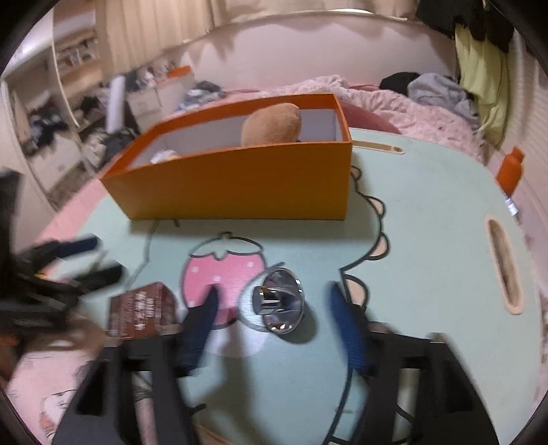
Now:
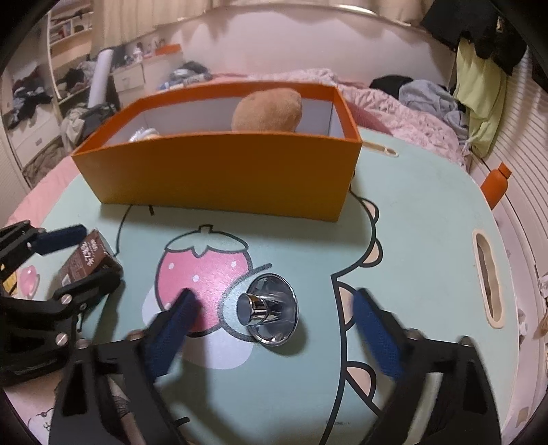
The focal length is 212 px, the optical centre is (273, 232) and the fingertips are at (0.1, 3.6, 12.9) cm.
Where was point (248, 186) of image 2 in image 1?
[259, 195]
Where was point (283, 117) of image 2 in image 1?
[283, 130]
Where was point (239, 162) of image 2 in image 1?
[247, 173]
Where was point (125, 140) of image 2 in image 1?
[147, 162]
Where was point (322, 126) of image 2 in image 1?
[326, 133]
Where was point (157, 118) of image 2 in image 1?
[175, 140]
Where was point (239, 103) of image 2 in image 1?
[246, 121]
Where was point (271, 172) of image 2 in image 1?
[277, 180]
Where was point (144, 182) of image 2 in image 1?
[167, 198]
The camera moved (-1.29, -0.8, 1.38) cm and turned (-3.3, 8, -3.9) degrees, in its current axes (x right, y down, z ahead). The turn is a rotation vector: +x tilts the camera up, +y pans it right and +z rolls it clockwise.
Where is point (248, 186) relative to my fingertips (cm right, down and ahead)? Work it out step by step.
In image 1: (259, 195)
Lens distortion: small
Without the rotation = (259, 195) rotated by (3.3, -8, 3.9) degrees = (232, 180)
Parallax in x = 232 − 248 = -16 px
Pixels from centre = 232 − 273 = -41 px
Depth = (focal length × move right − pixels from centre × move ahead) / parallax = (212 × (-1.29) − (-41) × 1.38) / (-16) = (-273.48 − (-56.58)) / (-16) = -216.9 / (-16) = 13.6 cm
Right of the camera = (x − centre x) × depth / focal length = (248 − 273) × 13.6 / 212 = -1.6 cm
Down from the camera = (y − centre y) × depth / focal length = (186 − 232) × 13.6 / 212 = -3.0 cm
From the fingertips = (right, down, depth) − fingertips = (-1.6, -3.0, 13.6) − (0.1, 3.6, 12.9) = (-1.7, -6.6, 0.7) cm
Between the fingers? no
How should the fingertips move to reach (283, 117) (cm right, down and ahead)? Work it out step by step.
In image 1: (283, 130)
Lens distortion: large, but it has little effect on this depth
Without the rotation = (283, 130) rotated by (3.3, -8, 3.9) degrees = (261, 114)
Parallax in x = 261 − 283 = -22 px
Pixels from centre = 261 − 273 = -12 px
Depth = (focal length × move right − pixels from centre × move ahead) / parallax = (212 × (-1.29) − (-12) × 1.38) / (-22) = (-273.48 − (-16.56)) / (-22) = -256.92 / (-22) = 11.7 cm
Right of the camera ≈ 0.6 cm
Down from the camera ≈ -7.2 cm
From the fingertips = (right, down, depth) − fingertips = (0.6, -7.2, 11.7) − (0.1, 3.6, 12.9) = (0.5, -10.8, -1.2) cm
Between the fingers? no
